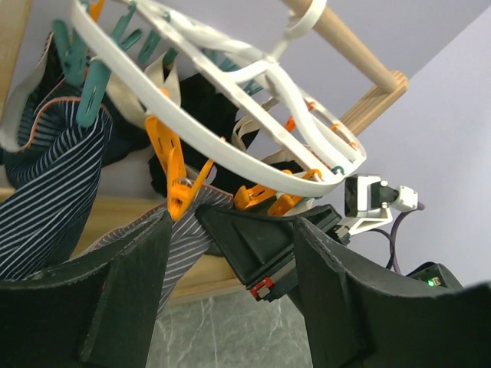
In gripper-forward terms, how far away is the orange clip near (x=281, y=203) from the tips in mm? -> 77
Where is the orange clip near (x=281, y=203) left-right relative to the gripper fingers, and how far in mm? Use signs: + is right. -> 38
